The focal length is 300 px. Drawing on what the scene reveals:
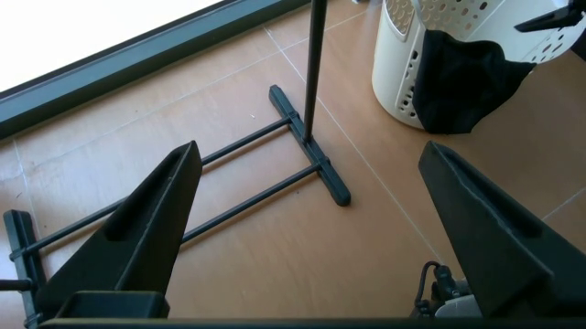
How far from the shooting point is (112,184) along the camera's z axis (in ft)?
2.576

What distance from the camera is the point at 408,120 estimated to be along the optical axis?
812mm

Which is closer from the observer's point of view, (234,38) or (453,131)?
(453,131)

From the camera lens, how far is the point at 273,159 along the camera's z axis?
2.649 ft

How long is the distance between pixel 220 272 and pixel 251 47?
688 millimetres

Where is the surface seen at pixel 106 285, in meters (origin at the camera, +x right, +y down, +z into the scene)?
(-0.072, 0.047, 0.116)

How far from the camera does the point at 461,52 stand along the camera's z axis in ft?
1.770

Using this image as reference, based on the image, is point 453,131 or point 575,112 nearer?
point 453,131

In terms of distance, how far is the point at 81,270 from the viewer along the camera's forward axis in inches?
4.80

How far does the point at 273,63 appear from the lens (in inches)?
36.73

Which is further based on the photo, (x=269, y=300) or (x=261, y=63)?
(x=261, y=63)

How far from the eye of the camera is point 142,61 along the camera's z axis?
34.32 inches

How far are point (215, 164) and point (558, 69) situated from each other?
1.108 metres

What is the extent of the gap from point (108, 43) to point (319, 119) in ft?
2.215

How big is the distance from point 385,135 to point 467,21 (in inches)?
15.80

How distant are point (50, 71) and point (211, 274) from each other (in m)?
0.748

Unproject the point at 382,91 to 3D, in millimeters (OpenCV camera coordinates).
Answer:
(252, -205, 816)

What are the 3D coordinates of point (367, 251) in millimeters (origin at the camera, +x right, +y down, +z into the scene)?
(184, 205, 711)

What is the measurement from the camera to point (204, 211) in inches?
29.64

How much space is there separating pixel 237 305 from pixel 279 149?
40.0cm

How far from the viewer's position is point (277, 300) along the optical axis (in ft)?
2.194
